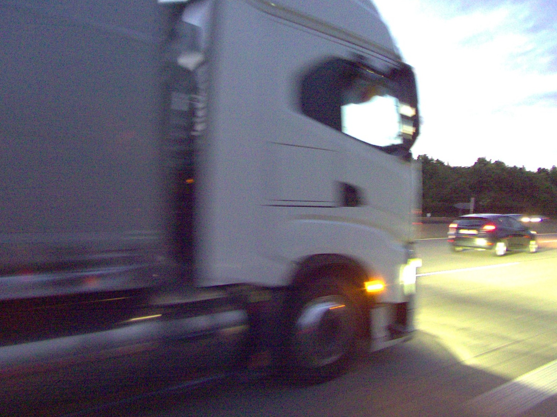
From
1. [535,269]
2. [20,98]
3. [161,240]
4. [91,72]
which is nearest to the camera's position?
[20,98]

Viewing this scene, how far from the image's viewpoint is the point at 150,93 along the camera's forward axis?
7.13 feet

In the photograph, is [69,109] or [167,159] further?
[167,159]

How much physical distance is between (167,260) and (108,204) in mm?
498

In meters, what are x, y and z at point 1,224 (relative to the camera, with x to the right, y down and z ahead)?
(-1.42, 0.08, 1.74)

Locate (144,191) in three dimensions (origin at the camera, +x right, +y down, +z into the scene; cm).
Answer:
(-83, -10, 216)

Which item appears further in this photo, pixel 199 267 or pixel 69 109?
pixel 199 267

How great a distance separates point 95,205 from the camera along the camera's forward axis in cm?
200

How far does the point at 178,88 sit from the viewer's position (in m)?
2.24

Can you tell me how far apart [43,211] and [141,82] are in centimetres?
91

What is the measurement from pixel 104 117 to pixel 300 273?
1.82 metres

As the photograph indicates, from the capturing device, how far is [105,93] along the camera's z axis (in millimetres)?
2021

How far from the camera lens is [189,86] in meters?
2.28

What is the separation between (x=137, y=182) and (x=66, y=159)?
398 millimetres

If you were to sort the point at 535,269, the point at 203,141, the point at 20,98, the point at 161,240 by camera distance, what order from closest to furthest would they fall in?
the point at 20,98, the point at 161,240, the point at 203,141, the point at 535,269

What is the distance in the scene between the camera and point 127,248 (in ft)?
6.84

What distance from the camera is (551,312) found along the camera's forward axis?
5.77 metres

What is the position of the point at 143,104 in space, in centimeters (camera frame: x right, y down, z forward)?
(-83, -61, 215)

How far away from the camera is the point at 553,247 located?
16.8 metres

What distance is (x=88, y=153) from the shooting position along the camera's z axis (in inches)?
77.5

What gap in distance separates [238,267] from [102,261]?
2.98 ft

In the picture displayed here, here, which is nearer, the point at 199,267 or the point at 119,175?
the point at 119,175

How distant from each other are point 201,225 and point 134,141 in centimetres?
67
